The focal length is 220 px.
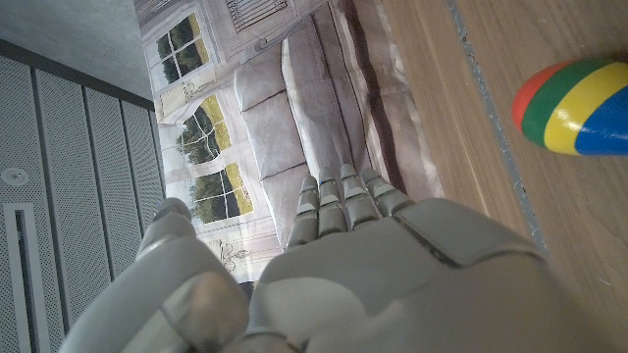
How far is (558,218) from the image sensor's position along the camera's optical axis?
227 mm

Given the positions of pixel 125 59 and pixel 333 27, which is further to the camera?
pixel 125 59

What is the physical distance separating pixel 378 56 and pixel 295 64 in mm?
216

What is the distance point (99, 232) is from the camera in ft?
3.74

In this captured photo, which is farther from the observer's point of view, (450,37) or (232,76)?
(232,76)

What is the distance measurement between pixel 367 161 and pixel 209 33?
0.65 m

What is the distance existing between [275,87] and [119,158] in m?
1.31

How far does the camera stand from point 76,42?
3.652ft

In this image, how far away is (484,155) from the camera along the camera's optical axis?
1.063ft

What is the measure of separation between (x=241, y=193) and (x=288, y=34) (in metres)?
0.43

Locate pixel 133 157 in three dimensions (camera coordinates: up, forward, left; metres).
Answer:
(0.144, 1.426, 1.136)

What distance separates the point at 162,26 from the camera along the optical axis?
30.98 inches

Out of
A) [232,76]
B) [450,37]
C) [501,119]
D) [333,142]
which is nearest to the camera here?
[501,119]

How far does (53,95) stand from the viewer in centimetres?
111.9

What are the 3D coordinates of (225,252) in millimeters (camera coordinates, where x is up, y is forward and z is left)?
(-203, 683, 260)

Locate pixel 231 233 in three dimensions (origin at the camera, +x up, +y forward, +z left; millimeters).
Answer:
(-150, 686, 243)

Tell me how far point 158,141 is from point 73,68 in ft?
1.80

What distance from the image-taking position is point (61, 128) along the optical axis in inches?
43.61

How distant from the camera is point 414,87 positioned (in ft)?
1.72

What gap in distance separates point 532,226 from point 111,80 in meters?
2.03

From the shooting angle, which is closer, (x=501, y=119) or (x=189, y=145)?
(x=501, y=119)

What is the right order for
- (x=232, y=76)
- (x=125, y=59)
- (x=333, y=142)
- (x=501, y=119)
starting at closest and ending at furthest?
(x=501, y=119)
(x=333, y=142)
(x=232, y=76)
(x=125, y=59)

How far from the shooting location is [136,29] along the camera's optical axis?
1138 mm
